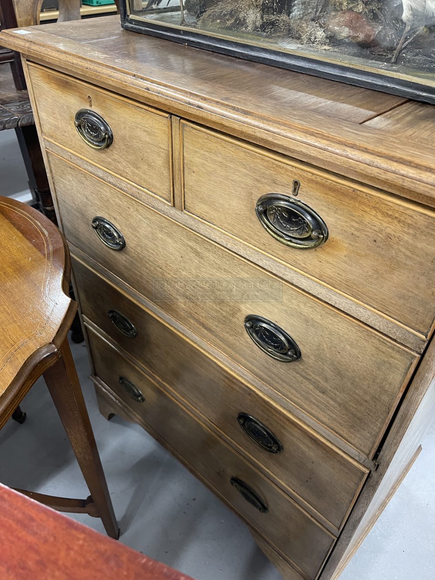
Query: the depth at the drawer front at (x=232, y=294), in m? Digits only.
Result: 0.995
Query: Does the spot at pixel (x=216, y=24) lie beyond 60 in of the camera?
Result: no
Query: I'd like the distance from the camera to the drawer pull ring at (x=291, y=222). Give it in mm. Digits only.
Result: 843
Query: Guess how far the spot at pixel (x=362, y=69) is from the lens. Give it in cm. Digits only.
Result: 86.3
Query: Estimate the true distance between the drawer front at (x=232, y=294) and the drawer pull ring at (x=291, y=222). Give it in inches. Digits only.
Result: 7.6
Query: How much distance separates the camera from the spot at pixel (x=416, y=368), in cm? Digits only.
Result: 81.5
